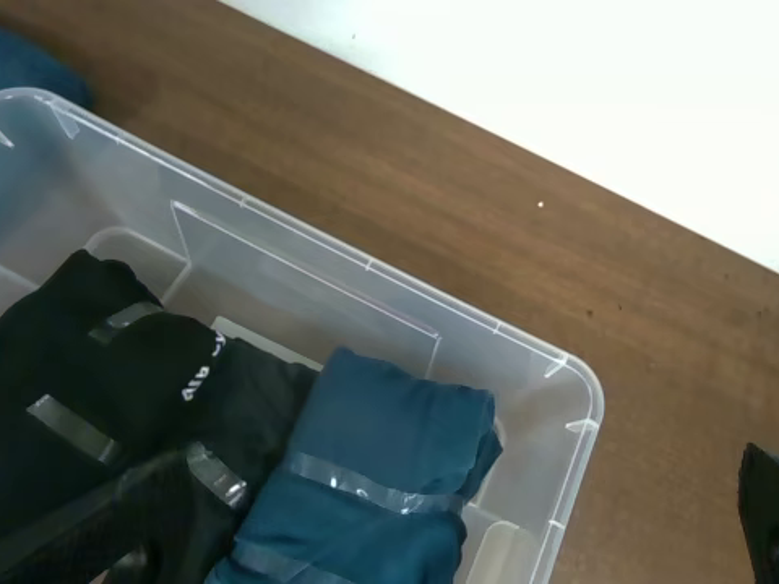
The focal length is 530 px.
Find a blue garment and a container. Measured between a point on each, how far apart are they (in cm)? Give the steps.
Blue garment: pixel (393, 427), depth ≈ 31.8 cm
Container: pixel (51, 185), depth ≈ 34.7 cm
Difference across the image ≈ 27.7 cm
Depth difference = 34.7 − 31.8 = 2.9 cm
Total distance = √(difference across the image² + depth difference²) = √(27.7² + 2.9²) = 27.9 cm
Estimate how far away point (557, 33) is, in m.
0.41
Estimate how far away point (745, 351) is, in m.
0.48
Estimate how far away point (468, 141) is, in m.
0.52
